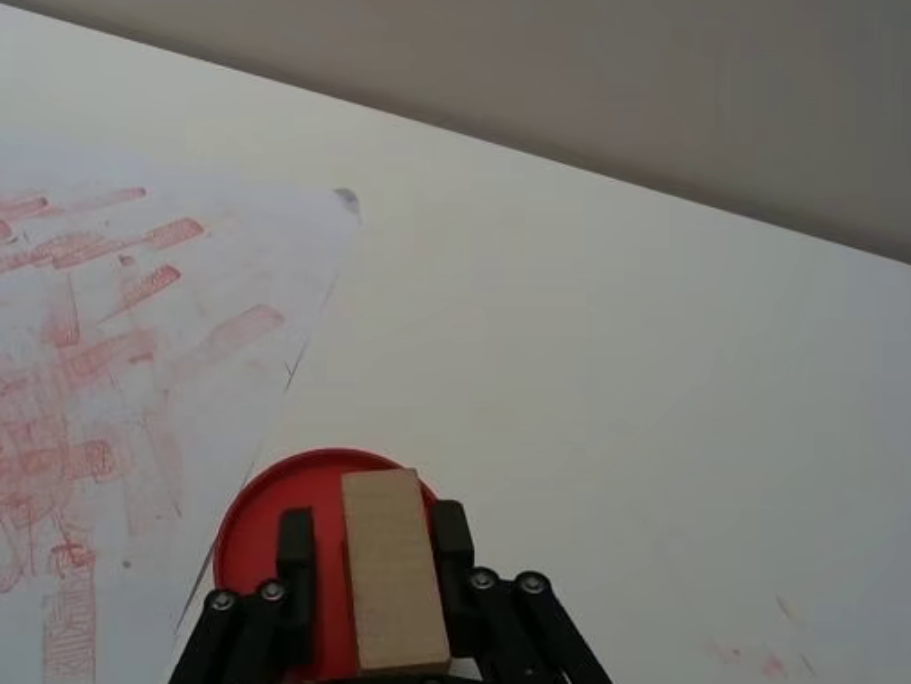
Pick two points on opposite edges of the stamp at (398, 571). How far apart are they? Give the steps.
Actual size ≈ 1.8 cm
Opposite edges: (350, 576), (433, 568)
Apparent size = √((433 − 350)² + (576 − 568)²) = 83 px
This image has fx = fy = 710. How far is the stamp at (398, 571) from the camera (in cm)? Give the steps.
Distance = focal length × actual size ÷ apparent size = 710 × 1.8 ÷ 83 = 15.4 cm
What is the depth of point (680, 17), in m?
0.256
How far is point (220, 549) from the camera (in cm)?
19.3
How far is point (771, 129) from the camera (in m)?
0.271
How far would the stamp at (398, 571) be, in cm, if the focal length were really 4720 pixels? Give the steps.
Distance = focal length × actual size ÷ apparent size = 4720 × 1.8 ÷ 83 = 102.4 cm
